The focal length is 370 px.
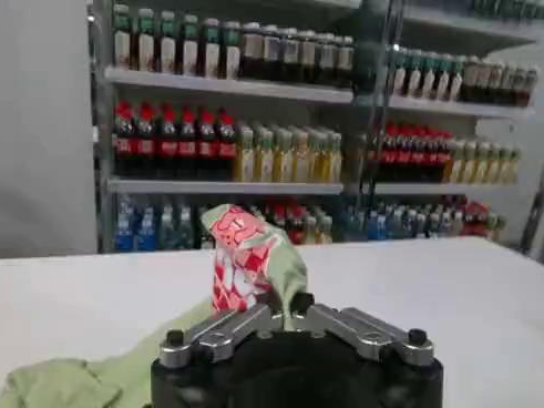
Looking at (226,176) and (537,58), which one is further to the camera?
(537,58)

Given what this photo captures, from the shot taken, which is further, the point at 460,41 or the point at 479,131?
the point at 479,131

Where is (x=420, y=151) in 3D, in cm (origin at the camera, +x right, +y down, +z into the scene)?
(65.3, -23.1, 162.6)

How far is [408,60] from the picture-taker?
1495 mm

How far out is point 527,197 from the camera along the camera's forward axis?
2456mm

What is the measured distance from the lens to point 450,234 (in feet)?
5.866

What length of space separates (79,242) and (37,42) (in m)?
0.921

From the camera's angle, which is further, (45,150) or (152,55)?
(45,150)

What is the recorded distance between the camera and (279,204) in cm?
155.0

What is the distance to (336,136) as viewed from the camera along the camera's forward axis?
146.3cm

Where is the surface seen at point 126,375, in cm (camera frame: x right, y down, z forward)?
(-13.4, 15.8, 33.1)

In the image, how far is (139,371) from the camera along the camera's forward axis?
1.104ft

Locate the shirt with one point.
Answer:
(260, 257)

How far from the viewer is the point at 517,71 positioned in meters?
1.678

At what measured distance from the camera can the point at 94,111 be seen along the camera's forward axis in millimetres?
1062

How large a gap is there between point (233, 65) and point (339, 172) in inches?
23.29

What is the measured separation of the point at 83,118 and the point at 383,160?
53.10 inches

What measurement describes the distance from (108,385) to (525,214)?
9.402 feet
